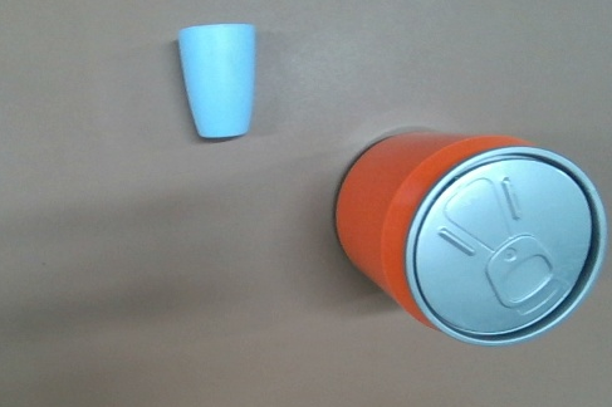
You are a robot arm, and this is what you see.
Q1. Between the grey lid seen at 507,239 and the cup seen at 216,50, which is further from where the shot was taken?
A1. The cup

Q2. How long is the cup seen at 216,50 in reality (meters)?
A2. Around 0.110 m

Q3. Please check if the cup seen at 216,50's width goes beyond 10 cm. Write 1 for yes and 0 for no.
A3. 0

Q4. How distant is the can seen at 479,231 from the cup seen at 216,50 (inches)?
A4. Around 11.3 in

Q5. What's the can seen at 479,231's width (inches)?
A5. Around 6.5 in

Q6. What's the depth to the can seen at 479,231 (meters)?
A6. Around 0.383 m

